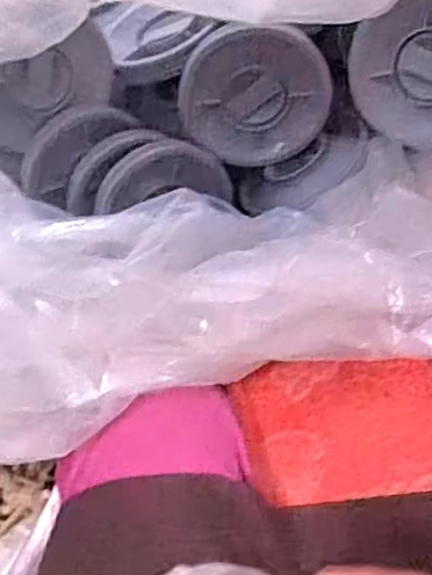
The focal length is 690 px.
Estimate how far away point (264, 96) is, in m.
0.626
